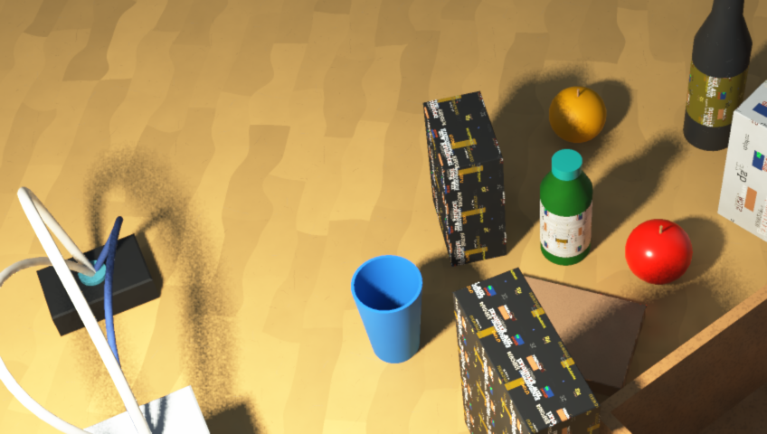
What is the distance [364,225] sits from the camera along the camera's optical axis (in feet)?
4.781

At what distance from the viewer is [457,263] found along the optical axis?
4.616ft

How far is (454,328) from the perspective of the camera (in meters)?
1.361

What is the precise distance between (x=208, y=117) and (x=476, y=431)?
55.0 centimetres

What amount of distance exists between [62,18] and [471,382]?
0.834 m

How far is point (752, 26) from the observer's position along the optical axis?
159.3 centimetres

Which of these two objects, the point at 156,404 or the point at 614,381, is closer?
the point at 156,404

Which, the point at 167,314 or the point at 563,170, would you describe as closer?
the point at 563,170

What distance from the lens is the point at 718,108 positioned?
1.424m

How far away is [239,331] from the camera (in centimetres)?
138.4

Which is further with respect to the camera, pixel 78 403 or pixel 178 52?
pixel 178 52

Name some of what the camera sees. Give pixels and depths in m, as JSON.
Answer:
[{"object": "box", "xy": [466, 177], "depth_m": 1.303}, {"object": "bottle", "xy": [565, 210], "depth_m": 1.326}]

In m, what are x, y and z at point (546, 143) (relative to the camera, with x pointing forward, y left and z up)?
(1.507, -0.185, 0.084)

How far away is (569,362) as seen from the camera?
3.500 feet

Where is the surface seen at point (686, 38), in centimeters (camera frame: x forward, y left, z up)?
(159.1, -36.3, 21.4)

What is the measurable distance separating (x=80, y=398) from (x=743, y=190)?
0.710 meters

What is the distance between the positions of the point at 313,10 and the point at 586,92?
39.9 centimetres

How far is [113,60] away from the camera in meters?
1.662
